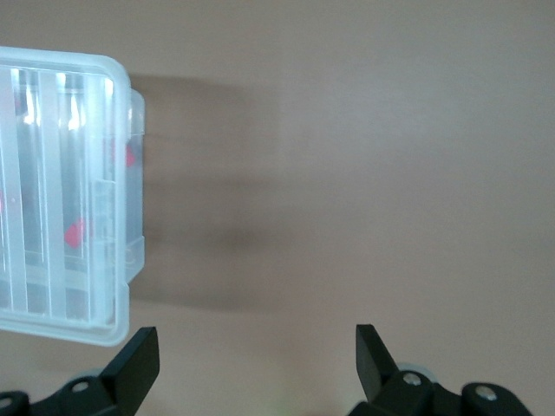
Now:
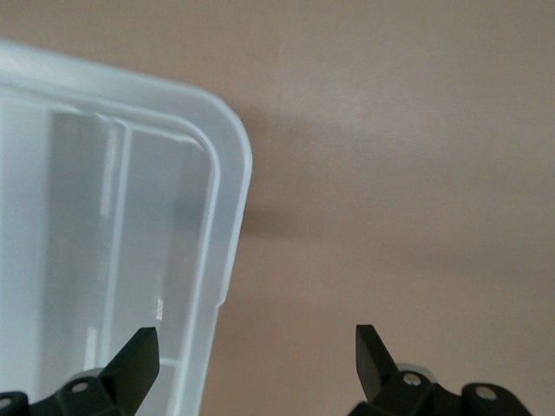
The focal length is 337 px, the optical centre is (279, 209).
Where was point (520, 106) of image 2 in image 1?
[447, 54]
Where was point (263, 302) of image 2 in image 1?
[297, 207]
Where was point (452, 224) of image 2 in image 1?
[416, 139]
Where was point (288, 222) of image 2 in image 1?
[307, 150]
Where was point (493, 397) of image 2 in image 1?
on the gripper
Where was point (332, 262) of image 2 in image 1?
[339, 174]
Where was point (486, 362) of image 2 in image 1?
[463, 241]
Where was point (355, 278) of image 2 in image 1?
[356, 184]
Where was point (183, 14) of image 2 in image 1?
[233, 34]
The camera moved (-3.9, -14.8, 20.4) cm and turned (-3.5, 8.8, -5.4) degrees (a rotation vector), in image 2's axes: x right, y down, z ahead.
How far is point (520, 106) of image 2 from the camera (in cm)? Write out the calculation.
Match in image 1: (447, 54)
Lens distortion: small
Corrected for the turn = (447, 54) rotated by (3.5, -8.8, 5.4) degrees = (404, 53)
Parallax in x = 404 - 520 = -116 px
Pixels from centre = 404 - 279 = 125 px
Depth = (focal length * move right - pixels from centre * move ahead) / parallax = (337 * (-3.9) - 125 * 20.4) / (-116) = (-1314.3 - 2550) / (-116) = -3864.3 / (-116) = 33.3 cm
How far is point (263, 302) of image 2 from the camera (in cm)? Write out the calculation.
Match in image 1: (297, 207)
Lens distortion: small
Corrected for the turn = (297, 207) rotated by (3.5, -8.8, 5.4) degrees = (246, 186)
Parallax in y = 186 - 302 = -116 px
Pixels from centre = 186 - 209 = -23 px
Depth = (focal length * move down - pixels from centre * move ahead) / parallax = (337 * (-14.8) - (-23) * 20.4) / (-116) = (-4987.6 - (-469.2)) / (-116) = -4518.4 / (-116) = 39.0 cm
